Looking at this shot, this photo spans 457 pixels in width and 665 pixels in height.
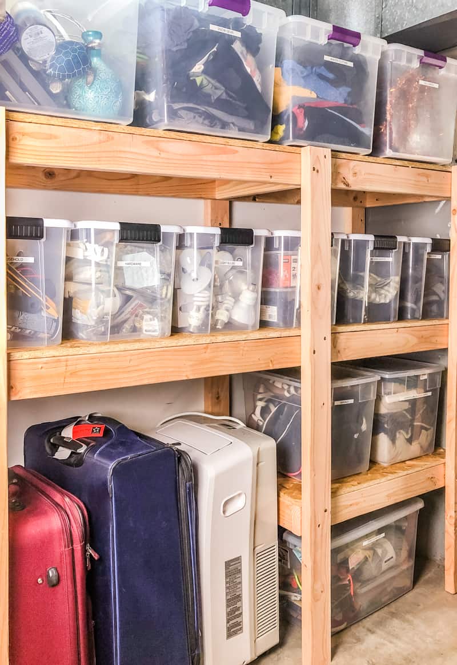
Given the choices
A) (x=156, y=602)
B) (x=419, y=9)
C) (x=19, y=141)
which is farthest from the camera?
(x=419, y=9)

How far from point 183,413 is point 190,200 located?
0.75 meters

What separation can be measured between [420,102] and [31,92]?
1.24 m

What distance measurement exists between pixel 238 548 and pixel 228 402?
0.71 meters

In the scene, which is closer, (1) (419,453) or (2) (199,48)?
(2) (199,48)

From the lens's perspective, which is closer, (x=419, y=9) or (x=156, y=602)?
(x=156, y=602)

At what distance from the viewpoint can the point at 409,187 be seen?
208cm

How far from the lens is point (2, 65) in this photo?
135 cm

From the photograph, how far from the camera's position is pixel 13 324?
4.85ft

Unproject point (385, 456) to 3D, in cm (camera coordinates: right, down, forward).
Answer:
(55, 43, 221)

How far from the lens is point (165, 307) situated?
1668mm

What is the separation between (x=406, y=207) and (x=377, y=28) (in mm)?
711

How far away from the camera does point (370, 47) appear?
1.88 metres

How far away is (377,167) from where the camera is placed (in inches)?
77.6

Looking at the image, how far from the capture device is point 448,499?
228 cm

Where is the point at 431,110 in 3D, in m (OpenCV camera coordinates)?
(0.66, -0.72, 2.05)

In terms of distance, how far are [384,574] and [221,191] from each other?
4.71 feet

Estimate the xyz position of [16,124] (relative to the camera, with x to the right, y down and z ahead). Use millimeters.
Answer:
(-447, -439, 1331)

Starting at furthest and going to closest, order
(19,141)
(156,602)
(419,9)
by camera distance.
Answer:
(419,9) → (156,602) → (19,141)

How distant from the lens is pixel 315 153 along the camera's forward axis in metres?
1.79

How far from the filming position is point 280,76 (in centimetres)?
178

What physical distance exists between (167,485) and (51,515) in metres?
0.29
